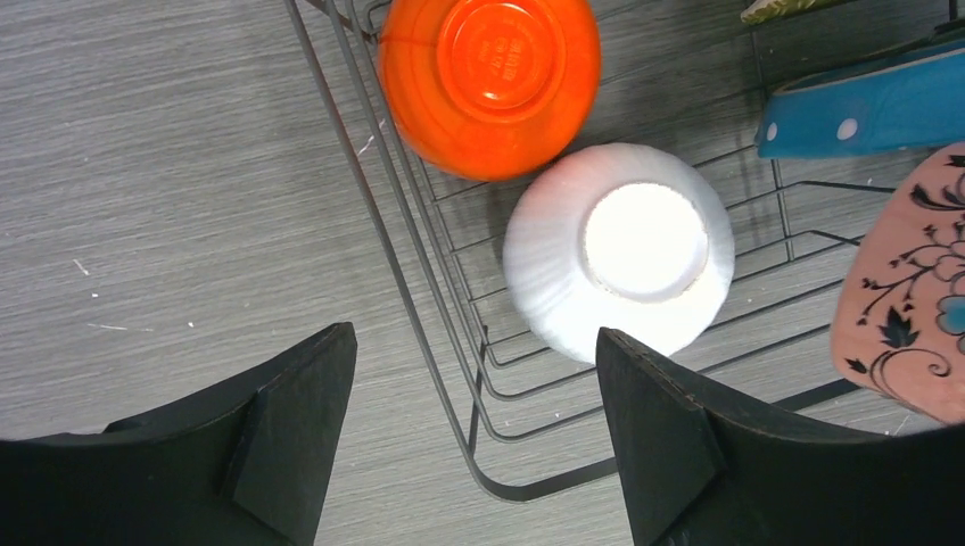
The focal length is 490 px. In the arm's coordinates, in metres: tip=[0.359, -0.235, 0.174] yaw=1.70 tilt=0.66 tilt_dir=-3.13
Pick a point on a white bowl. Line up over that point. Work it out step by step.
White bowl: at (618, 250)
Spot straight below the gripper: (453, 250)
Offset right in the picture: about 0.064 m
Offset up in the picture: about 0.015 m
Picture right, in the arm's axes = (cos(yaw), sin(yaw)) = (cos(1.70), sin(1.70)) = (-0.129, 0.992)
Picture up, in the arm's axes = (-sin(yaw), cos(yaw)) = (-0.992, -0.129)
Move = offset right * picture right + offset up * picture up = 0.064 * (-0.129, 0.992) + 0.015 * (-0.992, -0.129) = (-0.023, 0.062) m
Target = tip + move = (0.359, -0.235) + (-0.023, 0.062) = (0.336, -0.173) m
Length of the move = sqrt((-0.023)^2 + 0.062^2) = 0.066 m
Already lined up (within 0.02 m)? 0.066 >= 0.02, so no
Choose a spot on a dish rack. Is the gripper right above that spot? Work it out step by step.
Dish rack: at (517, 395)
Spot straight below the gripper: (453, 250)
Offset right in the picture: about 0.041 m
Offset up in the picture: about -0.099 m
Picture right, in the arm's axes = (cos(yaw), sin(yaw)) = (cos(1.70), sin(1.70)) = (-0.129, 0.992)
Picture up, in the arm's axes = (-sin(yaw), cos(yaw)) = (-0.992, -0.129)
Move = offset right * picture right + offset up * picture up = 0.041 * (-0.129, 0.992) + (-0.099) * (-0.992, -0.129) = (0.093, 0.053) m
Target = tip + move = (0.359, -0.235) + (0.093, 0.053) = (0.452, -0.182) m
Length of the move = sqrt(0.093^2 + 0.053^2) = 0.107 m
Lined up (within 0.02 m)? 0.107 >= 0.02, so no
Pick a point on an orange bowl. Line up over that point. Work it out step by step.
Orange bowl: at (487, 61)
Spot straight below the gripper: (453, 250)
Offset right in the picture: about 0.012 m
Offset up in the picture: about 0.090 m
Picture right, in the arm's axes = (cos(yaw), sin(yaw)) = (cos(1.70), sin(1.70)) = (-0.129, 0.992)
Picture up, in the arm's axes = (-sin(yaw), cos(yaw)) = (-0.992, -0.129)
Move = offset right * picture right + offset up * picture up = 0.012 * (-0.129, 0.992) + 0.090 * (-0.992, -0.129) = (-0.091, 0.000) m
Target = tip + move = (0.359, -0.235) + (-0.091, 0.000) = (0.268, -0.235) m
Length of the move = sqrt((-0.091)^2 + 0.000^2) = 0.091 m
Already lined up (within 0.02 m)? 0.091 >= 0.02, so no
